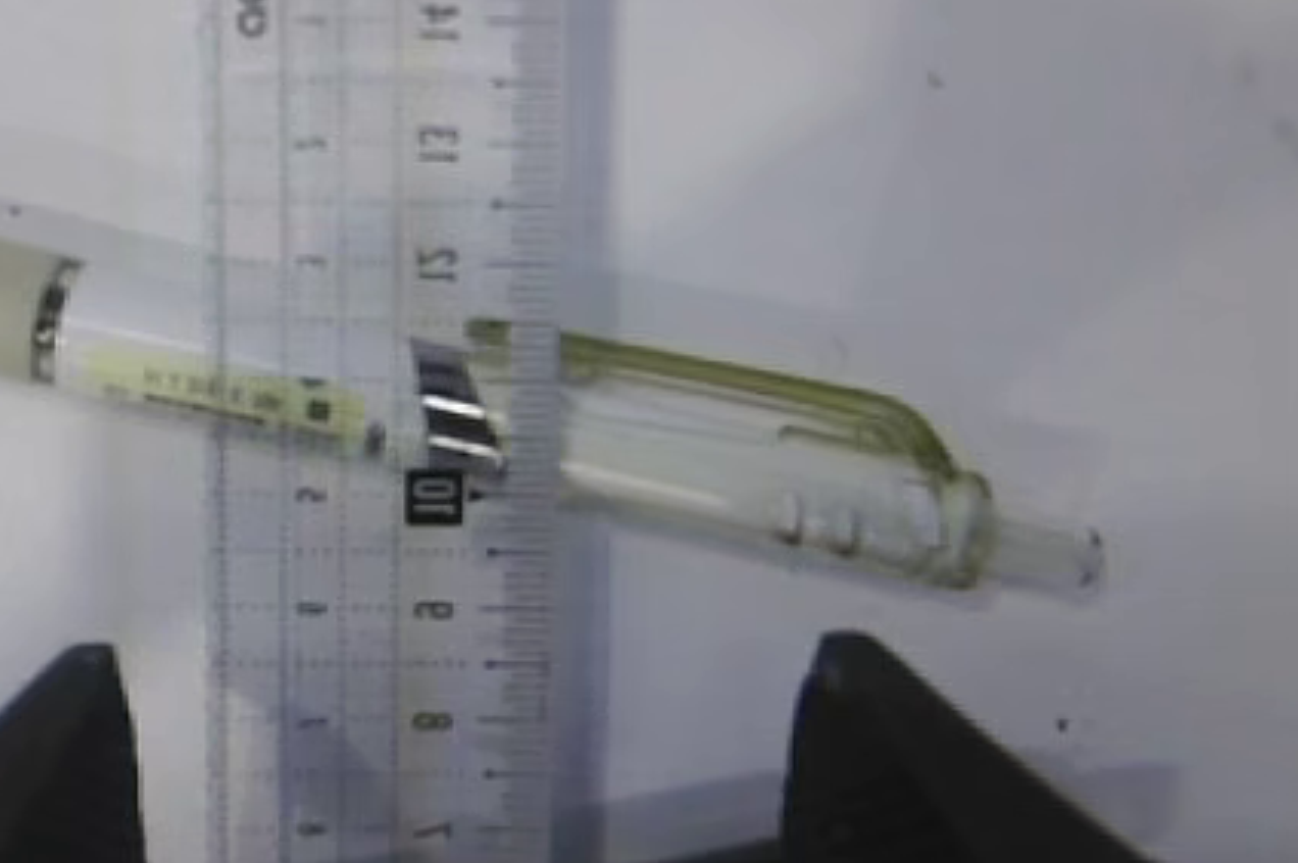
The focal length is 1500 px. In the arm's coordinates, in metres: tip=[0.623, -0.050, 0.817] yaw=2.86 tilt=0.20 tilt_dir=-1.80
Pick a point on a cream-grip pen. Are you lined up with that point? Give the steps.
Cream-grip pen: pixel (99, 347)
Spot straight below the gripper: (452, 627)
Gap right in the image ≈ -0.031 m
Gap up in the image ≈ 0.024 m
Image right, in the arm's axes = (cos(yaw), sin(yaw)) = (cos(2.86), sin(2.86)) = (-0.961, 0.278)
Image up, in the arm's axes = (-sin(yaw), cos(yaw)) = (-0.278, -0.961)
Move = gap right × image right + gap up × image up = -0.031 × (-0.961, 0.278) + 0.024 × (-0.278, -0.961) = (0.023, -0.032) m
New position = tip + move = (0.623, -0.050) + (0.023, -0.032) = (0.646, -0.082) m
Length of the move = √(0.023² + (-0.032)²) = 0.039 m
Lined up (within 0.02 m)? 0.039 ≥ 0.02, so no
